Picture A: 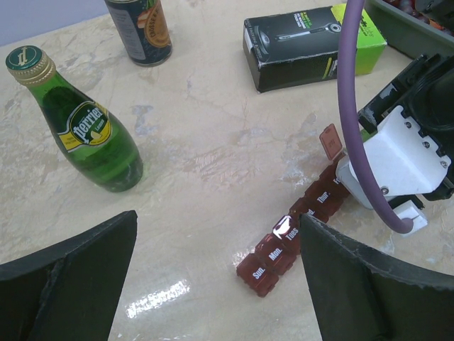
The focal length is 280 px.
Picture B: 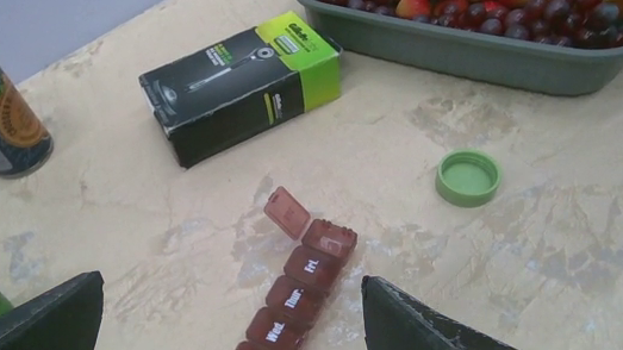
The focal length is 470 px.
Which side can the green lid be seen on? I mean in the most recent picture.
right
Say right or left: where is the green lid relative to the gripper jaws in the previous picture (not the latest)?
left
